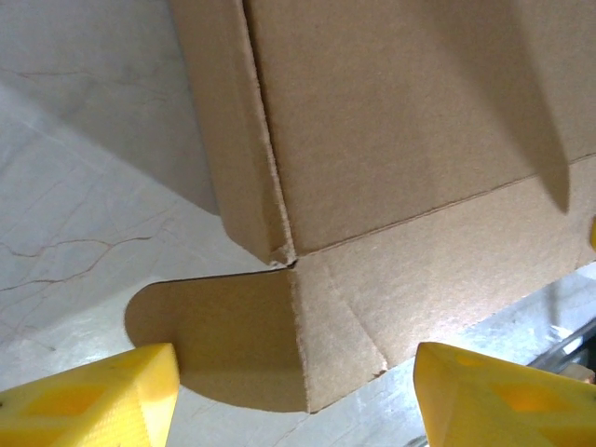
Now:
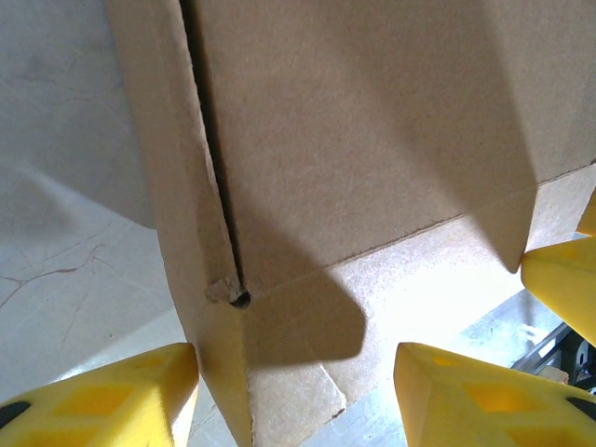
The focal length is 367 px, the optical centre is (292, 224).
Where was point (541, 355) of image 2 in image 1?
[566, 352]
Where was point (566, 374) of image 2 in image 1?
[592, 372]
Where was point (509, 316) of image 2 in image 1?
[533, 309]
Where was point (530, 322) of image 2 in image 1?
[554, 318]
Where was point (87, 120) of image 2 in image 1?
[163, 116]
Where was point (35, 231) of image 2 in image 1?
[121, 205]
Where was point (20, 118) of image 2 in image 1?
[115, 114]
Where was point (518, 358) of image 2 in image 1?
[541, 352]
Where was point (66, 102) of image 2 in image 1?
[148, 102]
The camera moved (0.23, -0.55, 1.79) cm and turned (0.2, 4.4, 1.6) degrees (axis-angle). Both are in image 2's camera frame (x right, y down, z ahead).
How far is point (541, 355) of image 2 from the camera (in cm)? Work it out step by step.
Same point in image 1: (566, 352)
Lens distortion: small
Without the rotation = (566, 352) rotated by (-0.2, -4.4, -1.6) degrees = (528, 340)
Disparity in y = 340 - 355 = -15 px
Pixels from centre = 340 - 224 = 116 px
Depth = (focal length × move down - pixels from centre × move ahead) / disparity = (367 × (-0.55) - 116 × 1.79) / (-15) = (-201.85 - 207.64) / (-15) = -409.49 / (-15) = 27.3 cm
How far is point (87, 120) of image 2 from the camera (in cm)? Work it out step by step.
Same point in image 1: (163, 116)
Lens distortion: small
Without the rotation = (163, 116) rotated by (-0.2, -4.4, -1.6) degrees = (127, 118)
Disparity in x = 127 - 87 = 40 px
Pixels from centre = 127 - 292 = -165 px
Depth = (focal length × move right - pixels from centre × move ahead) / disparity = (367 × 0.23 - (-165) × 1.79) / 40 = (84.41 - (-295.35)) / 40 = 379.76 / 40 = 9.5 cm
